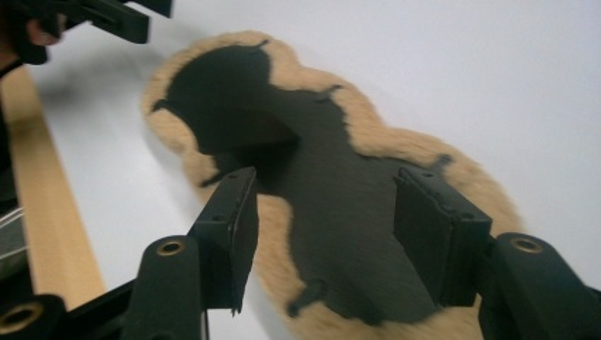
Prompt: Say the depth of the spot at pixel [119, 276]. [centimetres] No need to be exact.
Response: 19 cm.

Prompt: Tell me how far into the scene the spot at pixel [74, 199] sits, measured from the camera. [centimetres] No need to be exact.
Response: 23 cm.

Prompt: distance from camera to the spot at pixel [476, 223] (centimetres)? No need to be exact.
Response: 7 cm.

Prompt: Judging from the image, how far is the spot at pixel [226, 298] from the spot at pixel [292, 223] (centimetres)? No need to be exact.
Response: 10 cm.

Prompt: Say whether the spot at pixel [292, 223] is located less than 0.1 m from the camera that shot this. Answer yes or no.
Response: No.

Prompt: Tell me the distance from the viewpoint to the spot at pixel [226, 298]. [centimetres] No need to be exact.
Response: 7 cm.

